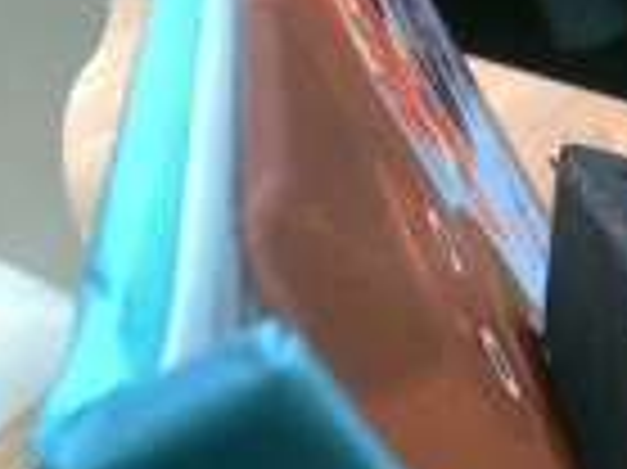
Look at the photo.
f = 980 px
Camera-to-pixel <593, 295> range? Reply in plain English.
Close to 90 mm.
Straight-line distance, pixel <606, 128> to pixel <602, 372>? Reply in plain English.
I get 460 mm.
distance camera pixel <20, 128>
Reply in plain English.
Roughly 362 mm.
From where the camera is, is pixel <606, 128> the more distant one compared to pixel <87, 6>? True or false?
true
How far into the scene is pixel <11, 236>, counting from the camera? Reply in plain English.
396 mm.
